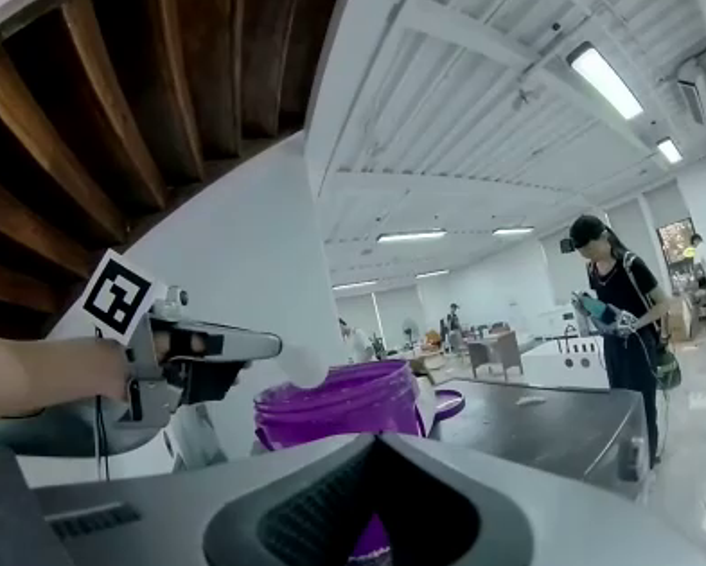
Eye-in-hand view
Query: which is nearer, the spot at pixel x=485, y=293 or the basin seen at x=338, y=408
Result: The basin seen at x=338, y=408
Query: Between the spot at pixel x=288, y=117 and the spot at pixel x=507, y=369, which is nearer the lens?
Result: The spot at pixel x=288, y=117
Query: Which is closer: the spot at pixel x=299, y=281, the spot at pixel x=539, y=306?
Result: The spot at pixel x=299, y=281
